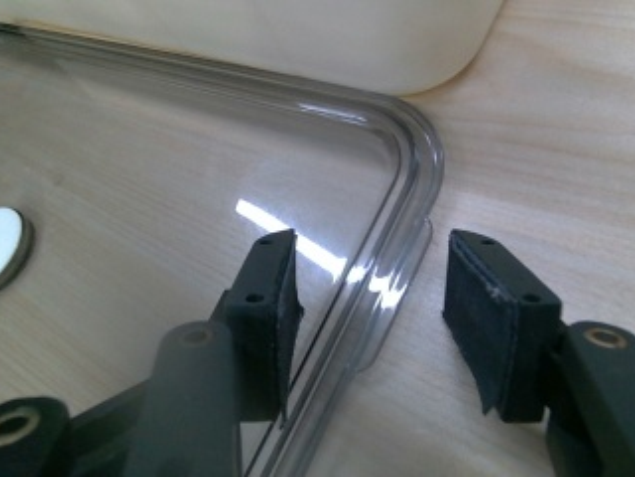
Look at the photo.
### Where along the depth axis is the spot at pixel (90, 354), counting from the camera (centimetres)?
14.0 centimetres

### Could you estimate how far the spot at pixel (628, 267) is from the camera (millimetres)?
100 millimetres

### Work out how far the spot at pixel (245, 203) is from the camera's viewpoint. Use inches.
5.7 inches

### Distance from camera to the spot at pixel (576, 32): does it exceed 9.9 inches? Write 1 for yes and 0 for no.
0

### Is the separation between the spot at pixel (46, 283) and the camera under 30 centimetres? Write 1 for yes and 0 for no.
1

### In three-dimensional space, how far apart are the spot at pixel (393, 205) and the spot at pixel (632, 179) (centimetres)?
6.2 centimetres

